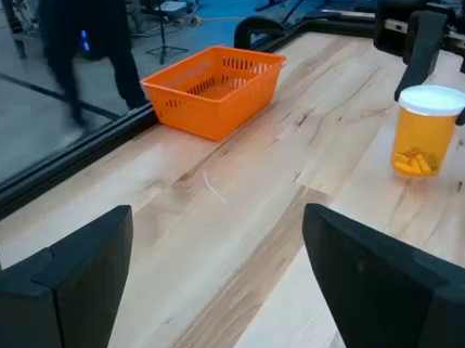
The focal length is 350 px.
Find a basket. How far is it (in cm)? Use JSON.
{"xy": [231, 97], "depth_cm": 36.8}
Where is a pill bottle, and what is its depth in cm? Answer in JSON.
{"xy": [433, 103], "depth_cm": 26.9}
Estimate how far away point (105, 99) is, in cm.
249.1
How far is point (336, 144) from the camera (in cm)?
36.7
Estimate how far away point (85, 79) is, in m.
2.84
